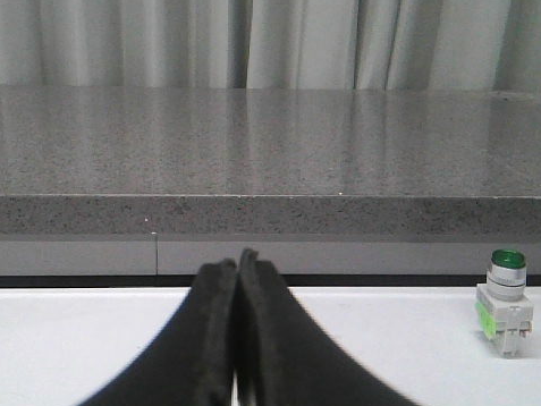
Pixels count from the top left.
Of the pair the surface at (166, 216) and the surface at (30, 72), the one farther out is the surface at (30, 72).
From the viewpoint of this photo, the surface at (412, 167) is 60 cm away.
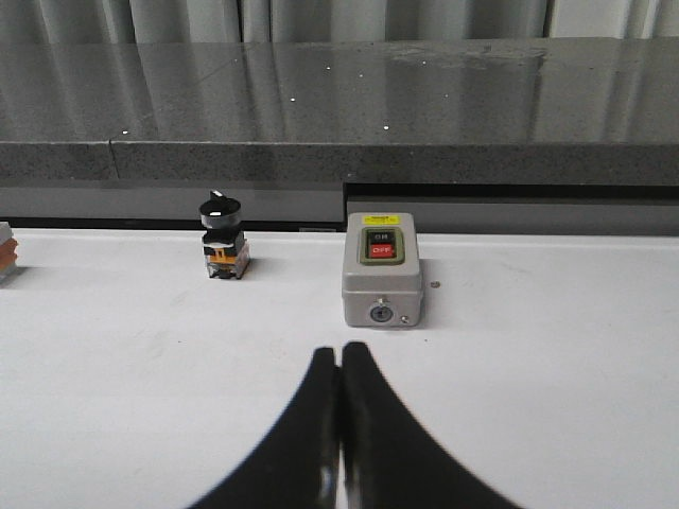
Of the pair the surface at (77, 180) and the surface at (452, 419), the one farther out is the surface at (77, 180).
From the viewpoint of this photo, the surface at (542, 450) is 29 cm away.
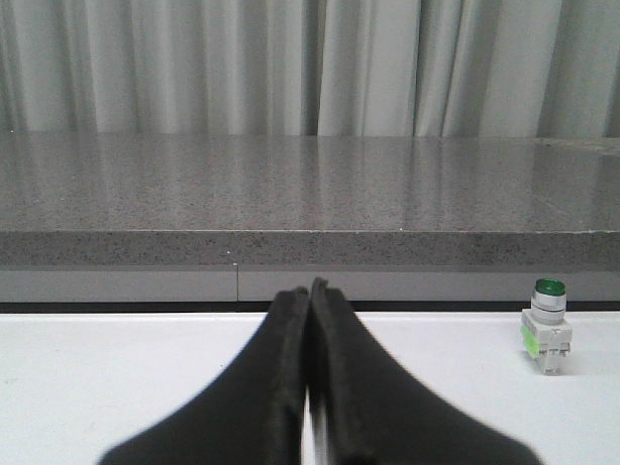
Of the pair the surface at (503, 391) and the surface at (195, 452), the one farther out is the surface at (503, 391).
From the viewpoint of this photo, the surface at (362, 134) is 111 cm away.
